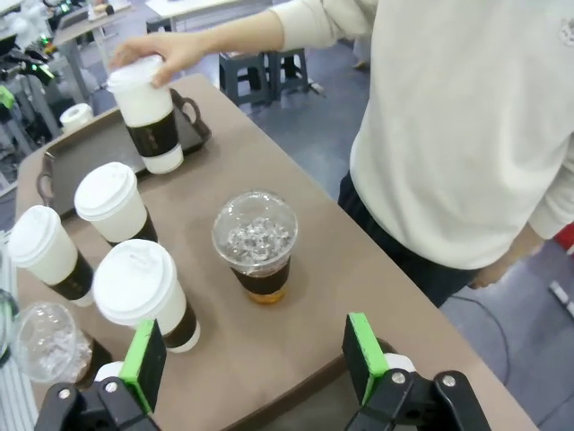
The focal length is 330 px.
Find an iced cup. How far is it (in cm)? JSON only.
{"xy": [254, 233], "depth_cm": 31.0}
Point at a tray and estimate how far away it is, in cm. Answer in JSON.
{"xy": [100, 143], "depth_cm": 67.9}
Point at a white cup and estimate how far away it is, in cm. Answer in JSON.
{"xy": [40, 247], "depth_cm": 31.1}
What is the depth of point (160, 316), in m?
0.295
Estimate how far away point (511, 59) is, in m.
0.248
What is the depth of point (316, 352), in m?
0.397
